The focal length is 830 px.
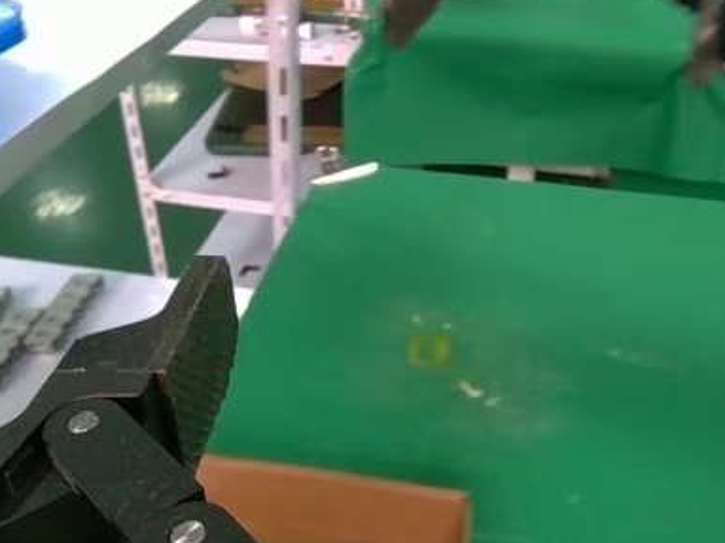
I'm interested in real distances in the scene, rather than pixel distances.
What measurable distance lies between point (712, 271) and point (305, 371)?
1.276ft

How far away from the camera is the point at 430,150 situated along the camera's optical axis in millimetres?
1438

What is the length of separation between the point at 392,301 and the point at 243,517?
0.808 ft

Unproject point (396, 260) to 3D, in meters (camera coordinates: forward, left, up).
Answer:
(0.767, -0.033, 0.011)

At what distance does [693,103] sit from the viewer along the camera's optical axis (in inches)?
51.02

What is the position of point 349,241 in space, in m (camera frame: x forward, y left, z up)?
(0.790, 0.011, 0.030)

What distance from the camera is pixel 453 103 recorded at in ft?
4.506

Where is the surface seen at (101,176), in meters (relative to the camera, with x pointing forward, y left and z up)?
(2.559, 0.783, 0.290)

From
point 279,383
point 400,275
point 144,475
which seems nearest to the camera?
point 144,475

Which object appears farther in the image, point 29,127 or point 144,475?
point 29,127

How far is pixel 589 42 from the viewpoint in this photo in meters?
1.269

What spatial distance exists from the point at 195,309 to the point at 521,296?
605 millimetres

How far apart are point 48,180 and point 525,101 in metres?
1.693

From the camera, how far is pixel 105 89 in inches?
17.40

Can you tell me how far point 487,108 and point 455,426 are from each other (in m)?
0.870

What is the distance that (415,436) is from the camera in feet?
1.964

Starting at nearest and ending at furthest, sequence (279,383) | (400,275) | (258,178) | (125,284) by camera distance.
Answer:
(279,383) → (400,275) → (125,284) → (258,178)

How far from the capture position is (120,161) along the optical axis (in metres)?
2.623

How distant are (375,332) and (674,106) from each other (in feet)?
2.817

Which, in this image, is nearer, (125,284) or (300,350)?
(300,350)

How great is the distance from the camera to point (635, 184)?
141.1 centimetres

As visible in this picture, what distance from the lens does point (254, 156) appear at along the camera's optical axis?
6.245 ft

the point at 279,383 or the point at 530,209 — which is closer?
the point at 279,383
